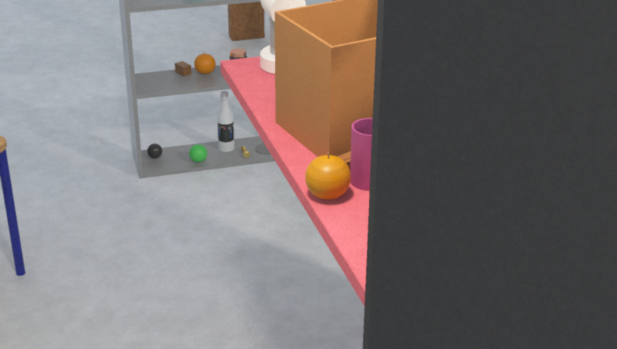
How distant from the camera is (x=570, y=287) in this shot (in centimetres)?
144.7

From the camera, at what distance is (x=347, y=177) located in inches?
62.37

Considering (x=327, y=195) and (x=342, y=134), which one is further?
(x=342, y=134)

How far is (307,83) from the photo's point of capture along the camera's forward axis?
5.605 feet

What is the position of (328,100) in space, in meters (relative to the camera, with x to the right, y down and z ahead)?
(0.034, -0.124, 1.654)

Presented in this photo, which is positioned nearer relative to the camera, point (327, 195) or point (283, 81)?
point (327, 195)

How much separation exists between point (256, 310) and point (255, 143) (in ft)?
3.440

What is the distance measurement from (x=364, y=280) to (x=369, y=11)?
2.097ft

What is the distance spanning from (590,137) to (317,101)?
521 millimetres

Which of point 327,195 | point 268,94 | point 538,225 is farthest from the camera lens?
point 268,94

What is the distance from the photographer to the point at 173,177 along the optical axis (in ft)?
11.715

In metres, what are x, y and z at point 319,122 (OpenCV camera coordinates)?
(0.018, -0.090, 1.704)

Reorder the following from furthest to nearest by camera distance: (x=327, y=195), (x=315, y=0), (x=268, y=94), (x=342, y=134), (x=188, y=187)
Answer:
(x=315, y=0) > (x=188, y=187) > (x=268, y=94) > (x=342, y=134) > (x=327, y=195)

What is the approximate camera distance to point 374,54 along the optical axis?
165.3 cm

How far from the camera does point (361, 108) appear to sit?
1.690m

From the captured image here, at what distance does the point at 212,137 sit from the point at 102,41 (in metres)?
1.196

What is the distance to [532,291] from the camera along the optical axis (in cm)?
142.7

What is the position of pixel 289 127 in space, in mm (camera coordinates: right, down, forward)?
(-36, -87, 1814)

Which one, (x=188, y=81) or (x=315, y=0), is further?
(x=315, y=0)

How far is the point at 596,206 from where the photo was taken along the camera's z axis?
1387mm

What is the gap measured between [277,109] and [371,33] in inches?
9.20

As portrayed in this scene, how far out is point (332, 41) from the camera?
6.035ft

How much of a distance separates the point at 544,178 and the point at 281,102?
627 millimetres
